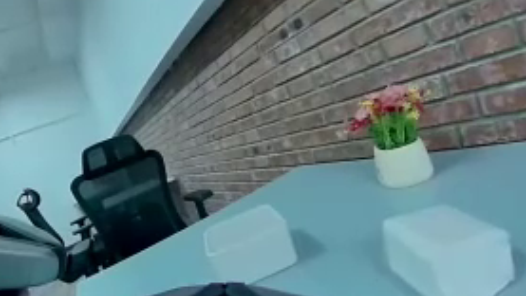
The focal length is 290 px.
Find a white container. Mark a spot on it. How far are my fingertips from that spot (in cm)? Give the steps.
Where the fingertips would meet: pixel (209, 285), depth ≈ 10.7 cm
White container: pixel (249, 247), depth ≈ 39.4 cm
Forward = object depth - fingertip depth = 39.4 - 10.7 = 28.7 cm
Right of the fingertips ≈ 3.9 cm
Down from the fingertips ≈ 8.4 cm
Total distance = √(forward² + right² + down²) = √(28.7² + 3.9² + 8.4²) = 30.2 cm
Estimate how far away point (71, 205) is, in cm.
382.2
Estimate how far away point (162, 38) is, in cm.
130.6
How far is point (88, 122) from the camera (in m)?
4.126
